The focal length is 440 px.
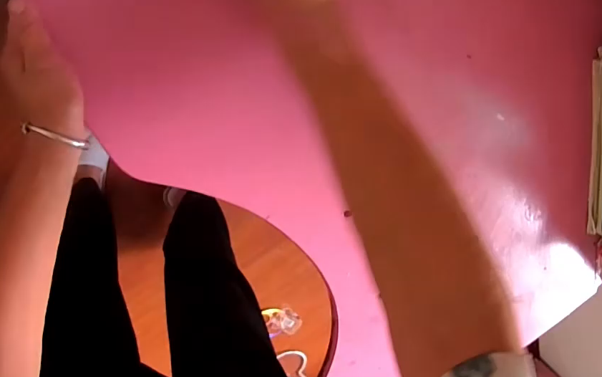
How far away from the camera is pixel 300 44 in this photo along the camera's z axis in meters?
0.272

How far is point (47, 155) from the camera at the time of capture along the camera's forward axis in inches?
10.24

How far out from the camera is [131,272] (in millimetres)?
1069

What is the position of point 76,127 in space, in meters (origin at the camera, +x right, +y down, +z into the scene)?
(-0.157, -0.046, 0.280)

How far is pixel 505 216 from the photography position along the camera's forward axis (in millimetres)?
496

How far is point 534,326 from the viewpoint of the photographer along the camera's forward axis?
63.3 centimetres

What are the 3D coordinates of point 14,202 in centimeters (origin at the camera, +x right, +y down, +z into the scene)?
(-18.9, 0.4, 24.7)

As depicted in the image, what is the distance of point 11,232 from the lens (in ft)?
0.795

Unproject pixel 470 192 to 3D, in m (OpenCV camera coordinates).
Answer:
(0.185, 0.001, 0.458)

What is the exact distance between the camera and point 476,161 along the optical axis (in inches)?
17.43

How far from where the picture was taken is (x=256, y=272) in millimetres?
1322

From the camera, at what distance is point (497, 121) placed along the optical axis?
0.426 m
